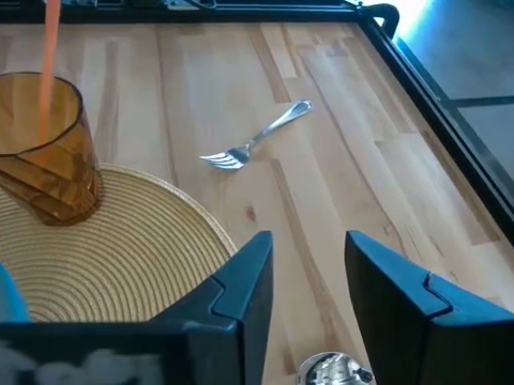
In the photo, does the fork at (232, 159) lie right or left of the thin orange utensil at (42, 122)? Right.
If the camera-carrying gripper advances 100 mm, do the fingertips travel past the point even with the thin orange utensil at (42, 122)? Write 1 for yes and 0 for no. 0
Moving forward 600 mm, would the gripper's fingertips stop short of the fork at (232, 159)? Write 1 for yes and 0 for no. 0
